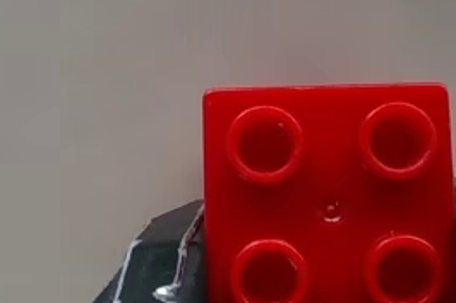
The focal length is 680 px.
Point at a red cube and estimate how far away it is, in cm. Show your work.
Pixel: (331, 230)
Opposite edges: (204, 215), (455, 207)
Size in pixels = √((455 - 204)² + (215 - 207)²) = 251 px
Real size ≈ 3.1 cm
Distance from the camera = focal length · real size / size in pixels = 680 · 3.1 / 251 = 8.4 cm
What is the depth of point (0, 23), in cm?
11.3
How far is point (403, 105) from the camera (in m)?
0.082
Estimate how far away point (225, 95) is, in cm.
8.4
